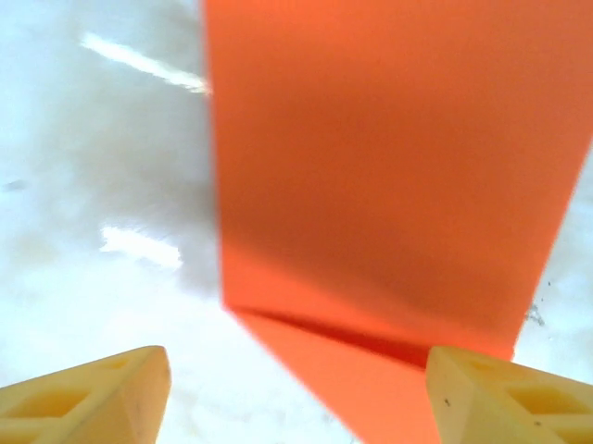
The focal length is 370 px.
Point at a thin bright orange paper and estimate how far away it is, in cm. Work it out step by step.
Location: (402, 141)
Edge pixels: (220, 222), (560, 222)
Apparent span = 560 - 220 = 340 px
True span ≈ 11.4 cm
Depth = focal length · true span / apparent span = 370 · 11.4 / 340 = 12.4 cm
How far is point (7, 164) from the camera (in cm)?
11.2
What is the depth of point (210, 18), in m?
0.101
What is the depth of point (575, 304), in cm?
13.3
